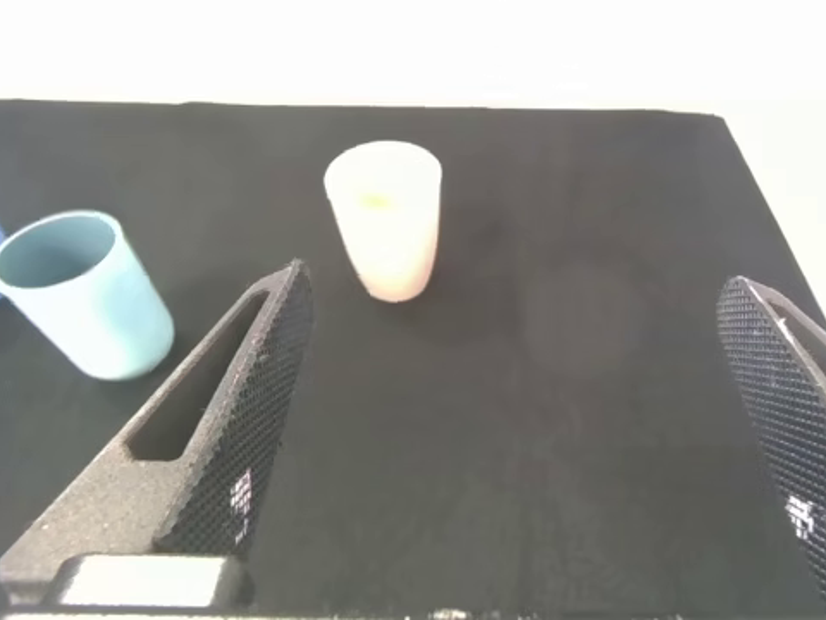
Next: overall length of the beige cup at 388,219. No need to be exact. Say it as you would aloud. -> one hundred nineteen millimetres
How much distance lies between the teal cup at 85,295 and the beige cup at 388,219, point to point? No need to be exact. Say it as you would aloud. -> one hundred eighty-seven millimetres
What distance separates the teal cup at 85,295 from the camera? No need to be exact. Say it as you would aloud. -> three hundred thirty-one millimetres
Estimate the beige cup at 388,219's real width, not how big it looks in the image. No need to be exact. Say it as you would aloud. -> seventy-two millimetres
